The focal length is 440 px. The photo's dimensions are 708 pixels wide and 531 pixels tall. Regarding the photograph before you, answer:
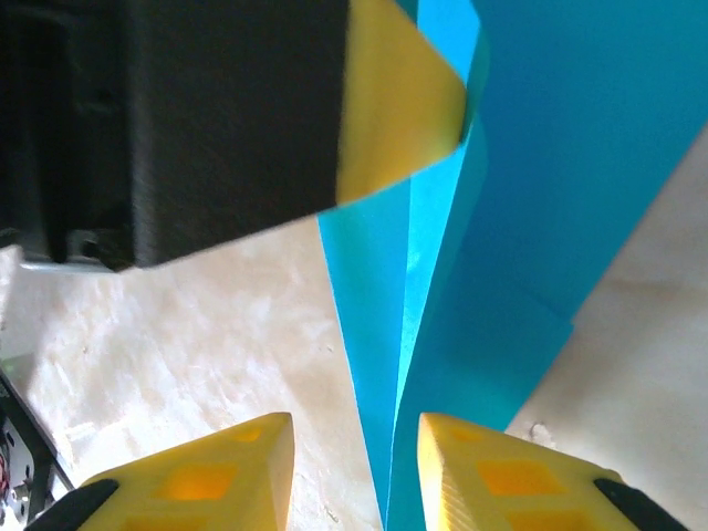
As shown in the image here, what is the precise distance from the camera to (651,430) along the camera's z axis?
100mm

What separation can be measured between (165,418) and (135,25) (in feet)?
0.666

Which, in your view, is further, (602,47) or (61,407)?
(61,407)

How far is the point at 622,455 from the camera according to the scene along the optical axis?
0.340 ft

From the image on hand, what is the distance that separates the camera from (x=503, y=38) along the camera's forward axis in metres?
0.114

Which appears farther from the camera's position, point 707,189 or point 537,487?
point 707,189

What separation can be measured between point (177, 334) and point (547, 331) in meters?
0.166

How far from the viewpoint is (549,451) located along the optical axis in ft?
0.237

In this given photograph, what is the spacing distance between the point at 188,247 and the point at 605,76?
0.101 metres

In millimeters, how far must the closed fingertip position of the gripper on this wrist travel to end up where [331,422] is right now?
65

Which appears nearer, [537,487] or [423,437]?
[537,487]

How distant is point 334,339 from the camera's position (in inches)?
6.02

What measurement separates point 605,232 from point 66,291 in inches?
11.84

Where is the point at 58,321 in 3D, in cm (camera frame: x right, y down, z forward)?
(-19.8, 3.4, 28.8)

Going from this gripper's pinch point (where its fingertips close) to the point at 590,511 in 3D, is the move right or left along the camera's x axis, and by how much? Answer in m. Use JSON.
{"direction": "right", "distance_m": 0.031}

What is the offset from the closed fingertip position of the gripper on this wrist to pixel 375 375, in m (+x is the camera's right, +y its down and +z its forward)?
(0.006, -0.001, 0.050)

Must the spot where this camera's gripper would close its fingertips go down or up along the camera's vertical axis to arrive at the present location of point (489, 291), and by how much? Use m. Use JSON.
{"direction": "up", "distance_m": 0.029}

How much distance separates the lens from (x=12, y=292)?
332mm

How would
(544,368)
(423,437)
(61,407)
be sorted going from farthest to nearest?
(61,407) → (544,368) → (423,437)

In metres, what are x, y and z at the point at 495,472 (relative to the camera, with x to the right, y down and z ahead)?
(0.023, 0.033, 0.070)

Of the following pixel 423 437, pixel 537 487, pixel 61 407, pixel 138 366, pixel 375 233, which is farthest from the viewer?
pixel 61 407

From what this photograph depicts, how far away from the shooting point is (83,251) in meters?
0.076

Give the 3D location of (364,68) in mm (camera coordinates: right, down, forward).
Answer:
(2, -31, 67)

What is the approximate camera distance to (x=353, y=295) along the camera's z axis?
0.147 m

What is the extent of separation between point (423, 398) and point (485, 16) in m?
0.110

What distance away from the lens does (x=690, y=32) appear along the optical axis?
0.304ft
